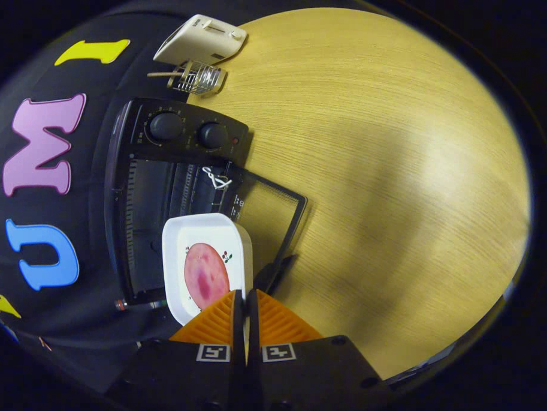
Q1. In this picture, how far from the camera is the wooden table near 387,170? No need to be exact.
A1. ~0.18 m

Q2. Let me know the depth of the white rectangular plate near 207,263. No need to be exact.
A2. ~0.18 m

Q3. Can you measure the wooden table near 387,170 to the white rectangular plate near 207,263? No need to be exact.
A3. ~0.22 m

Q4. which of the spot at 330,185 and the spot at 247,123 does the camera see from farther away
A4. The spot at 247,123

